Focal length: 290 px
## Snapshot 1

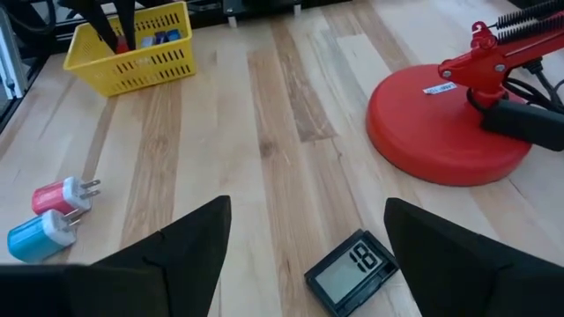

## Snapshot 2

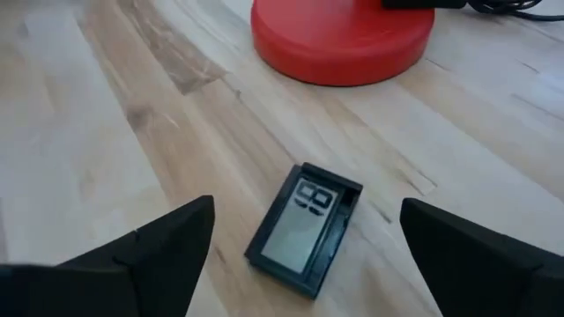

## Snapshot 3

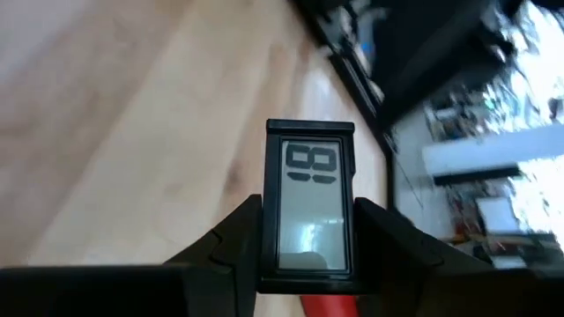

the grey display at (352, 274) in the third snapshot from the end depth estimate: 20.4 cm.
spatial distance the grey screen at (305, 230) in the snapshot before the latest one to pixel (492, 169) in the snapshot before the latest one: 11.7 cm.
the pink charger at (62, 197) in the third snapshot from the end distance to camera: 25.1 cm.
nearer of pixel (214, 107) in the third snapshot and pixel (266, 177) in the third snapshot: Pixel (266, 177) in the third snapshot.
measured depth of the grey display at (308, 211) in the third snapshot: 9.6 cm.
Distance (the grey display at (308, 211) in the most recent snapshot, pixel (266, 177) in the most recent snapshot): 1.9 cm.
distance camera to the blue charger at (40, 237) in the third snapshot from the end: 23.1 cm.
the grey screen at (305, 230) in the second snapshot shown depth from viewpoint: 14.2 cm.
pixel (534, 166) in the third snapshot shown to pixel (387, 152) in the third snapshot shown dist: 269.3 cm.
